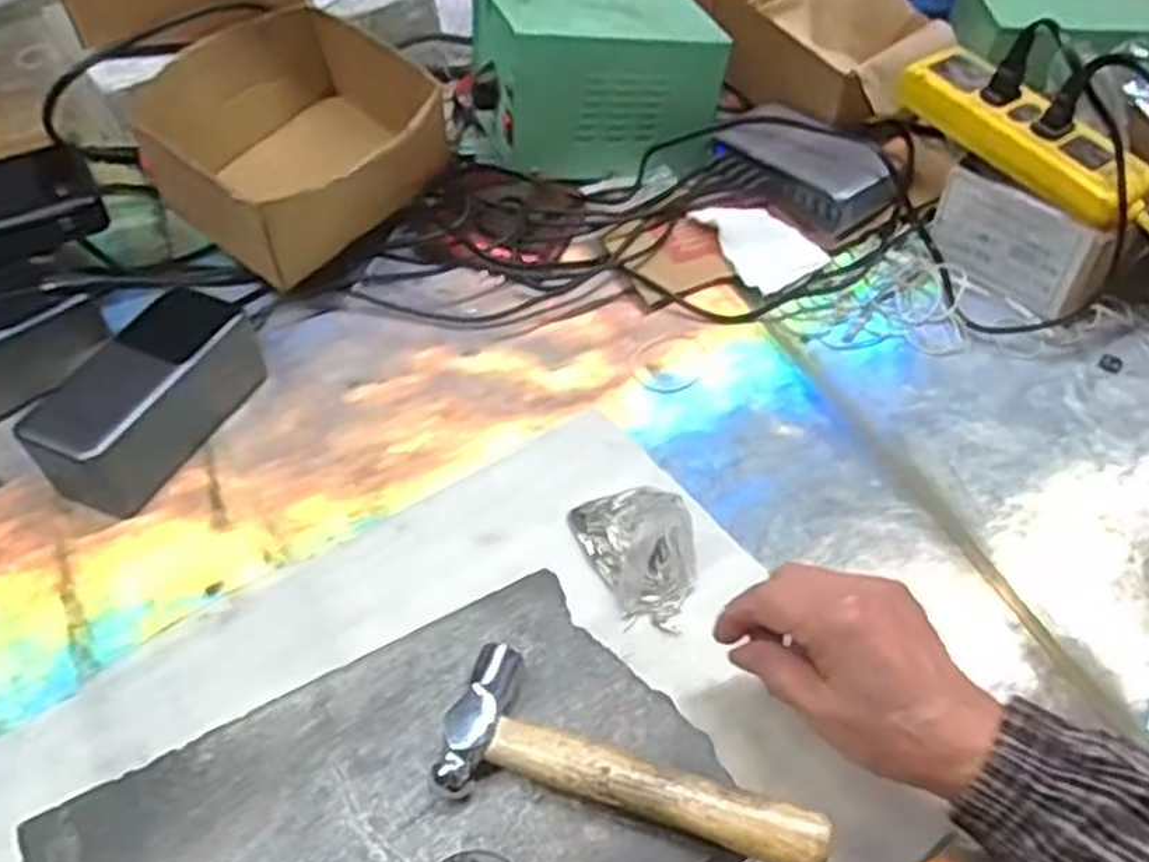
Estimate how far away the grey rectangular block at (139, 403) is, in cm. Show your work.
Edge pixels: (54, 489), (249, 317)
Physical size ≈ 14.3 cm
Size in the image = sqrt((249 - 54)^2 + (489 - 317)^2) = 260 px
Focal length ≈ 920 px
Distance = focal length * physical size / size in the image = 920 * 14.3 / 260 = 50.6 cm
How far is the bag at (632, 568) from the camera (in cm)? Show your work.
Edge pixels: (659, 488), (659, 628)
Physical size ≈ 7.4 cm
Size in the image = 628 - 488 = 140 px
Distance = focal length * physical size / size in the image = 920 * 7.4 / 140 = 48.6 cm
